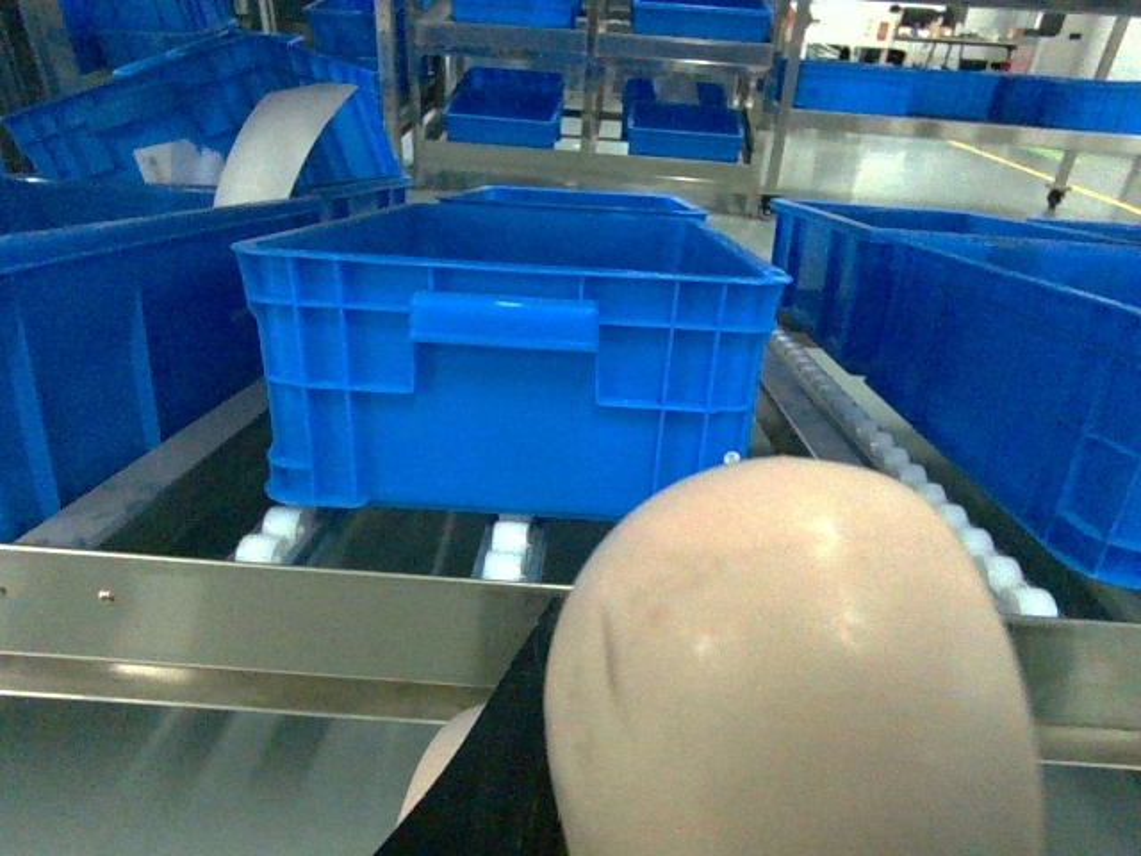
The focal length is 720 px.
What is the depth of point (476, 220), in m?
0.80
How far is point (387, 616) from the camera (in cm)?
37.4
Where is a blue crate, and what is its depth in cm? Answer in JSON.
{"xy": [473, 357], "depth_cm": 41.7}
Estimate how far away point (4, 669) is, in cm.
40.2
